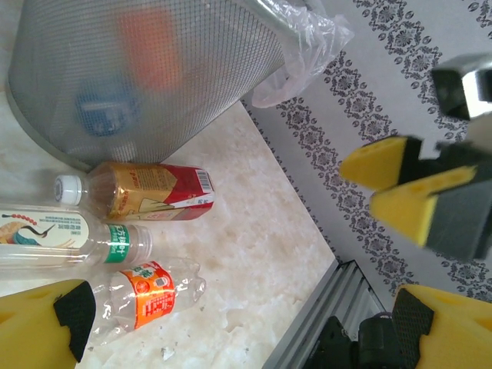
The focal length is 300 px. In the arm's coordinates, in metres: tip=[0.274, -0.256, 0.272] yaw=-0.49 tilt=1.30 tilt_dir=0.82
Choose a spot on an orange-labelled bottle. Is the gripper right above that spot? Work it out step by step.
Orange-labelled bottle: at (146, 297)
Going straight down, the gripper lands: below the picture
Offset right in the picture: about 0.062 m
Offset up in the picture: about 0.076 m
Picture right, in the arm's axes = (cos(yaw), sin(yaw)) = (cos(-0.49), sin(-0.49)) = (0.882, -0.471)
Picture up, in the arm's axes = (-sin(yaw), cos(yaw)) = (0.471, 0.882)
Move = offset right * picture right + offset up * picture up = 0.062 * (0.882, -0.471) + 0.076 * (0.471, 0.882) = (0.090, 0.038) m
Goal = tip + move = (0.274, -0.256) + (0.090, 0.038) = (0.364, -0.218) m
Length of the move = sqrt(0.090^2 + 0.038^2) = 0.098 m
Lined up (within 0.02 m)? 0.098 >= 0.02, so no
